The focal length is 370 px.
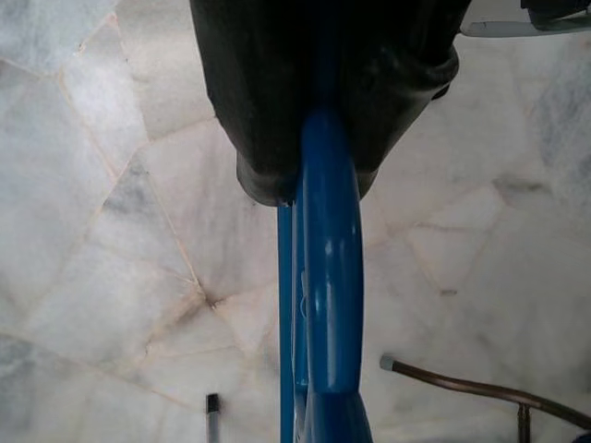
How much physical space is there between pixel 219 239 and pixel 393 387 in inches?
17.25

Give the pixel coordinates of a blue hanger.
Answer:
(328, 305)

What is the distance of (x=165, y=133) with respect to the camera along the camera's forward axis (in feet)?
2.05

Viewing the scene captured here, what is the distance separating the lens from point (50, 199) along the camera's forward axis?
0.63 meters

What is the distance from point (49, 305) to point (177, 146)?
37.9cm

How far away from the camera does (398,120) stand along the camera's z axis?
0.07m

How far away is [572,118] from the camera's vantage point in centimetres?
64.9

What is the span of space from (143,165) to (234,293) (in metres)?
0.28

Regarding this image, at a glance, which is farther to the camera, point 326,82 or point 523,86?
point 523,86

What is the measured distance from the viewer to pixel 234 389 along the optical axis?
0.68m

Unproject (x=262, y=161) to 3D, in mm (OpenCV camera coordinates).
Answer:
(-6, -13, 69)

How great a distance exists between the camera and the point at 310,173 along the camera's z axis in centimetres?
6.1

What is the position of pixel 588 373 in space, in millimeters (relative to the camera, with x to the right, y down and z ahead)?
(643, 321, 788)

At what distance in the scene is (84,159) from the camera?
2.053 ft

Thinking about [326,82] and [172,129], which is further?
[172,129]

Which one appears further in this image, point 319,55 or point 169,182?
point 169,182

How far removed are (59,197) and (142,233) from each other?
0.517ft

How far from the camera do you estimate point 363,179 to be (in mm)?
75
